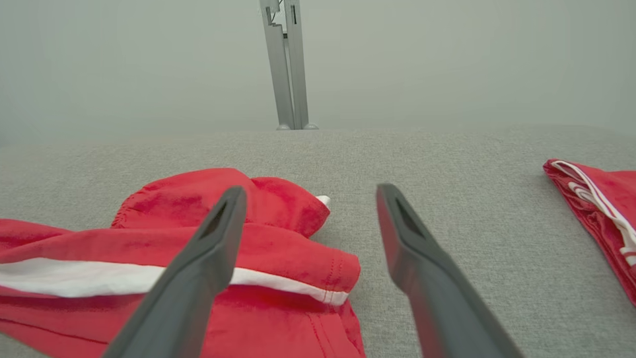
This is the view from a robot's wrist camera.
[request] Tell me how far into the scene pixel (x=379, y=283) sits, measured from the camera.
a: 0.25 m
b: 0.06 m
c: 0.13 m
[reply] a
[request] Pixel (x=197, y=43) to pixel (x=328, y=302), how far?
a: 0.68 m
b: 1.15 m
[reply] a
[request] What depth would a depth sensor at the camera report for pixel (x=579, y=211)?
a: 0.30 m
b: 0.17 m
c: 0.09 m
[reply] a
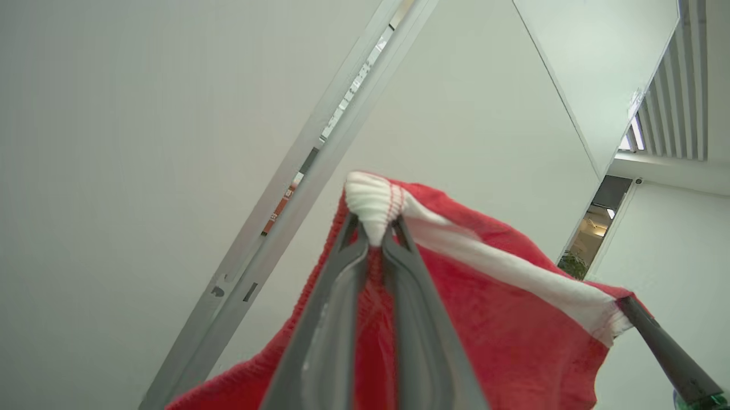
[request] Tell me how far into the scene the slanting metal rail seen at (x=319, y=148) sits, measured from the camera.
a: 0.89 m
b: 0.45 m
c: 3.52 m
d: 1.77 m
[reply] b
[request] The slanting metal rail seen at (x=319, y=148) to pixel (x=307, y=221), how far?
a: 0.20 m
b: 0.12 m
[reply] b
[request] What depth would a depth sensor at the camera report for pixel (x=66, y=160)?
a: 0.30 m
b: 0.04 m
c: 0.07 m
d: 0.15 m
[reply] a
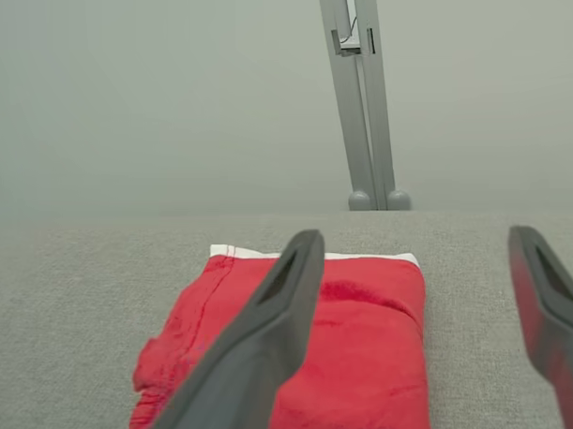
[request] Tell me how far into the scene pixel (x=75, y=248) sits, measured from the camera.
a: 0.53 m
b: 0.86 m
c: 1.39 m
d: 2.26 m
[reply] a
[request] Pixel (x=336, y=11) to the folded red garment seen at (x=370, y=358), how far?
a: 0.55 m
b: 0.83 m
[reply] a
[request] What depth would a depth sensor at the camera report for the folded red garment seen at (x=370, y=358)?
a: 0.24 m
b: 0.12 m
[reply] a
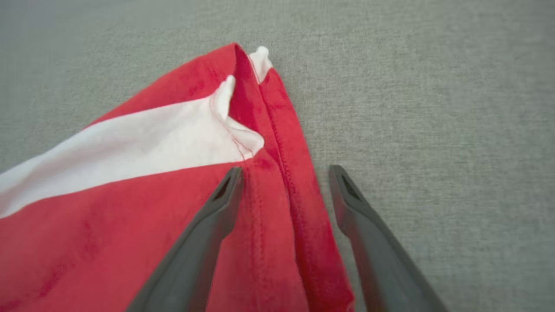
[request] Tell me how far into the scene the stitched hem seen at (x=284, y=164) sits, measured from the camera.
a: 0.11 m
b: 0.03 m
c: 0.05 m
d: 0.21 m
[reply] a
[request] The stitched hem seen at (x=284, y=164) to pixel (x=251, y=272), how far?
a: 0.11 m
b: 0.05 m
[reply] b
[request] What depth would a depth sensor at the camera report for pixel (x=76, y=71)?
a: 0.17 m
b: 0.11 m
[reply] a
